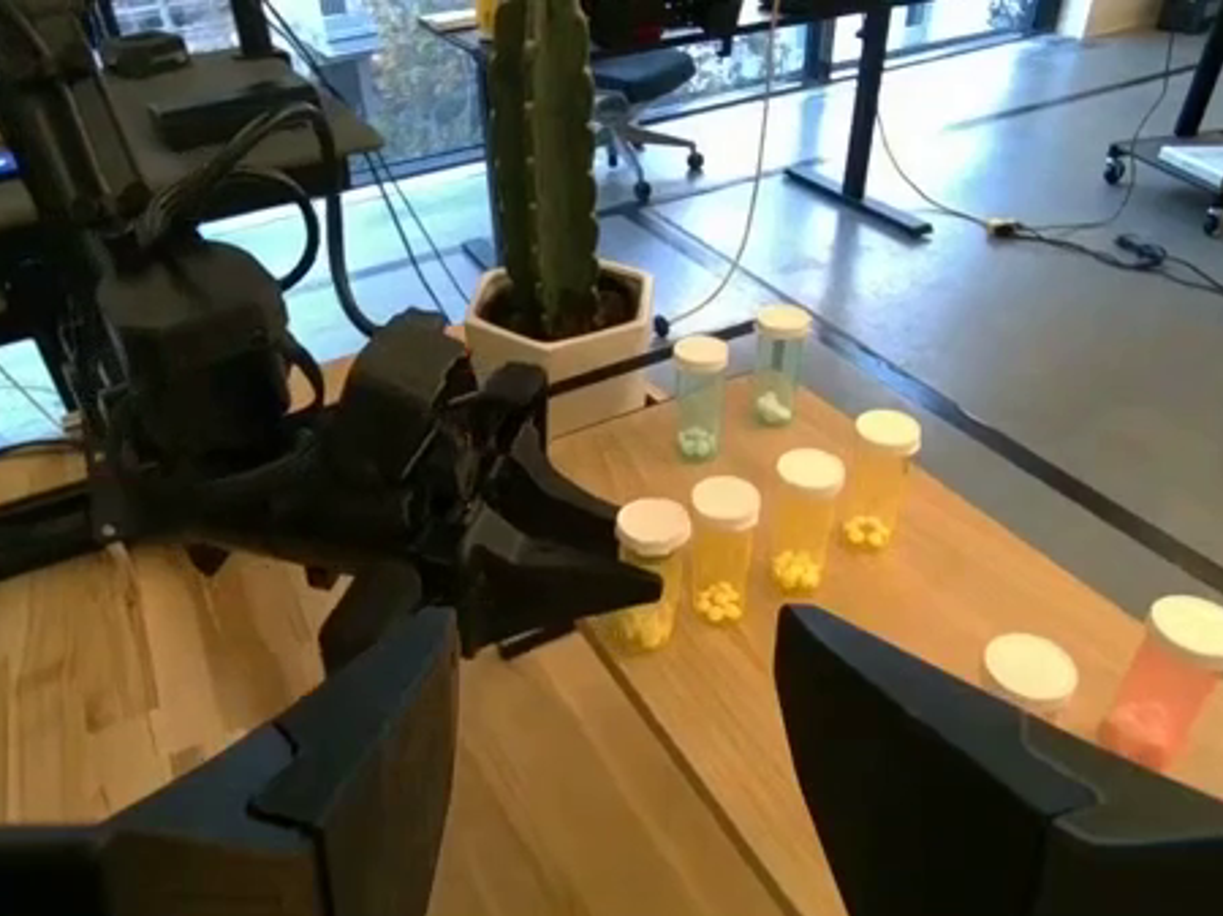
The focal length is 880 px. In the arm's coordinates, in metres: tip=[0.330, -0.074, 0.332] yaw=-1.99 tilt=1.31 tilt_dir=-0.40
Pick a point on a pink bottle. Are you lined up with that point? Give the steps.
Pink bottle: pixel (1197, 637)
Going straight down, the gripper lands: below the picture
Offset right in the picture ≈ 0.183 m
Offset up in the picture ≈ 0.117 m
Picture right, in the arm's axes = (cos(yaw), sin(yaw)) = (cos(-1.99), sin(-1.99)) = (-0.407, -0.913)
Picture up, in the arm's axes = (-sin(yaw), cos(yaw)) = (0.913, -0.407)
Move = offset right × picture right + offset up × picture up = 0.183 × (-0.407, -0.913) + 0.117 × (0.913, -0.407) = (0.032, -0.215) m
New position = tip + move = (0.330, -0.074) + (0.032, -0.215) = (0.362, -0.289) m
Length of the move = √(0.032² + (-0.215)²) = 0.217 m
Lined up (within 0.02 m)? 0.217 ≥ 0.02, so no
